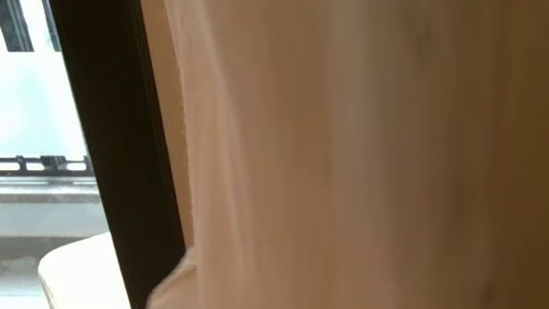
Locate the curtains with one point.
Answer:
[420, 168]

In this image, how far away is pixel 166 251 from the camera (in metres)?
0.446

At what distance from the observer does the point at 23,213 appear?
233.8 cm

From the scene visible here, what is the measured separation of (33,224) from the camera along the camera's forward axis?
2.354m

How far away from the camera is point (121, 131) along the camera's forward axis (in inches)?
16.14

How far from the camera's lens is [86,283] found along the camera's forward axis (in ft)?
5.188

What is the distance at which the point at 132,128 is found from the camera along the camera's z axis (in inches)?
16.06

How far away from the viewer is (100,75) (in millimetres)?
396
